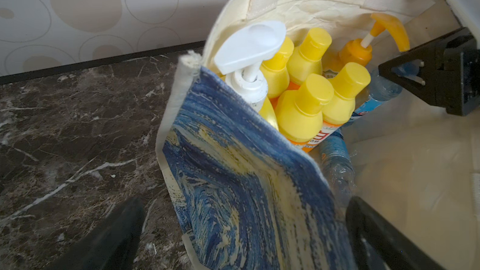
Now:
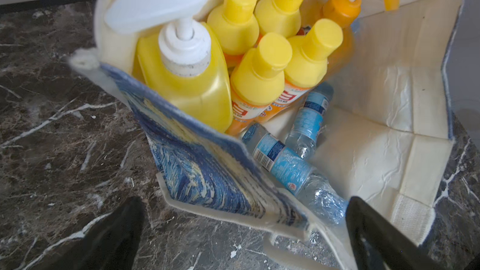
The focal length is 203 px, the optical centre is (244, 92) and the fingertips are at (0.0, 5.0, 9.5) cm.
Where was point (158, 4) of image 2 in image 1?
[250, 50]
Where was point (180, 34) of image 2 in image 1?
[247, 77]
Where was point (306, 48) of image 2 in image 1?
[338, 87]
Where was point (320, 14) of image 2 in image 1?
[337, 60]
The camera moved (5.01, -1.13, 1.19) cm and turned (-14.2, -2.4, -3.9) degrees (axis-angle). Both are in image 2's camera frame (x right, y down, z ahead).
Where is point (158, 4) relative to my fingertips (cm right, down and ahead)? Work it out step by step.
In image 1: (250, 50)
Lens distortion: small
Corrected for the turn = (250, 50) rotated by (14.2, 2.4, 3.9) degrees = (264, -6)
Parallax in x = 264 − 158 = 106 px
Pixels from centre = 264 − 244 = 20 px
Depth = (focal length × move right − pixels from centre × move ahead) / parallax = (203 × 5.01 − 20 × 1.19) / 106 = (1017.03 − 23.8) / 106 = 993.23 / 106 = 9.4 cm
Right of the camera ≈ -4.0 cm
Down from the camera ≈ -3.8 cm
Offset = (right, down, depth) − fingertips = (-4.0, -3.8, 9.4) − (0.0, 5.0, 9.5) = (-4.0, -8.8, -0.1) cm
Between the fingers? no
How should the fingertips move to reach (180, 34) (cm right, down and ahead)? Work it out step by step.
In image 1: (247, 77)
Lens distortion: small
Corrected for the turn = (247, 77) rotated by (14.2, 2.4, 3.9) degrees = (259, 25)
Parallax in x = 259 − 180 = 79 px
Pixels from centre = 259 − 244 = 15 px
Depth = (focal length × move right − pixels from centre × move ahead) / parallax = (203 × 5.01 − 15 × 1.19) / 79 = (1017.03 − 17.85) / 79 = 999.18 / 79 = 12.6 cm
Right of the camera ≈ -4.0 cm
Down from the camera ≈ -3.4 cm
Offset = (right, down, depth) − fingertips = (-4.0, -3.4, 12.6) − (0.0, 5.0, 9.5) = (-4.0, -8.4, 3.1) cm
Between the fingers? no
